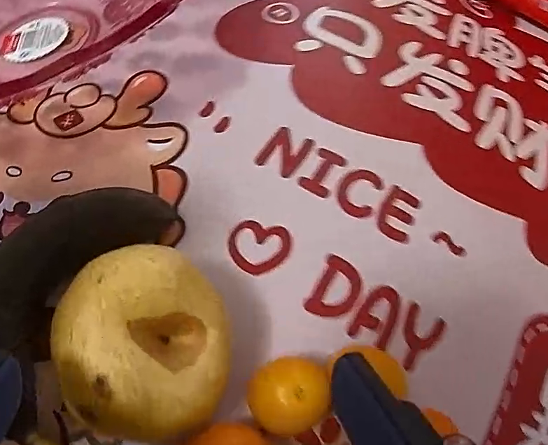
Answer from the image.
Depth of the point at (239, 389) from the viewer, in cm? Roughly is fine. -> Maybe 17 centimeters.
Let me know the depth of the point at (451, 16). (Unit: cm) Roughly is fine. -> Depth: 33 centimeters.
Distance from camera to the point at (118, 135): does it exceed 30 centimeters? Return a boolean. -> False
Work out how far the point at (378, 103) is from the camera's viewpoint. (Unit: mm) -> Somewhere near 262 millimeters.
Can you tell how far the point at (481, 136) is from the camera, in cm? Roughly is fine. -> I'd estimate 26 centimeters.
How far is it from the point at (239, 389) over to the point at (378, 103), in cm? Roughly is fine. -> Estimated: 19 centimeters.
